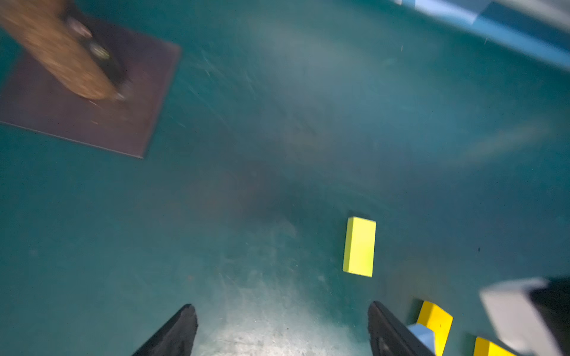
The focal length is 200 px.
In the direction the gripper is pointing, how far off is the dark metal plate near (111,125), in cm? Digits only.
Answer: 15.7
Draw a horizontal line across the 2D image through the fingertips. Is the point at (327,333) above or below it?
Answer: Below
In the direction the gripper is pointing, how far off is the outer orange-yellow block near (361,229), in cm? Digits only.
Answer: 12.2
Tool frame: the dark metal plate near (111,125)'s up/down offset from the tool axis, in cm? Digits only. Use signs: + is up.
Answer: 4.9
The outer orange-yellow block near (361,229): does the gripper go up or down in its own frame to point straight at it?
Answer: down
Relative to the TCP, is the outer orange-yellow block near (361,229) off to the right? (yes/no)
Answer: Yes
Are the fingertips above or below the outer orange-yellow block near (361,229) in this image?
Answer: Below
